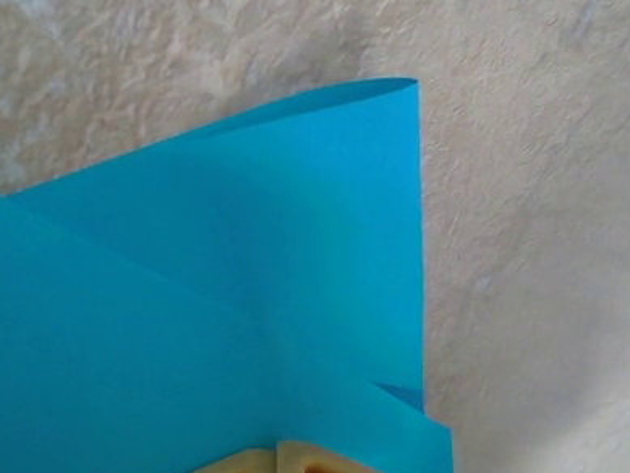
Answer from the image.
### Given pixel (381, 162) and pixel (622, 251), return the one farther from the camera.
pixel (622, 251)

### Compute the depth of pixel (122, 106) in camera coordinates. Answer in mm. Just the number.
63

### how far is it pixel (381, 162) to pixel (340, 290)
Answer in mm. Just the number.
19

